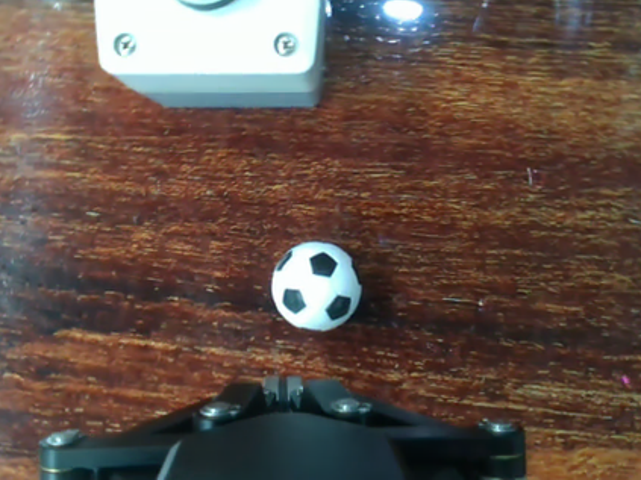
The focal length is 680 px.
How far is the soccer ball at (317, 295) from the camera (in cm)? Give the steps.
Actual size ≈ 3.4 cm
Edge pixels: (300, 244), (329, 329)
Size in pixels = √((329 − 300)² + (329 − 244)²) = 90 px
Depth = focal length × actual size ÷ size in pixels = 680 × 3.4 ÷ 90 = 25.7 cm
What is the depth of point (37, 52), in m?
0.302
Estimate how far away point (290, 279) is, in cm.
26.3
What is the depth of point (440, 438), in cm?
12.1
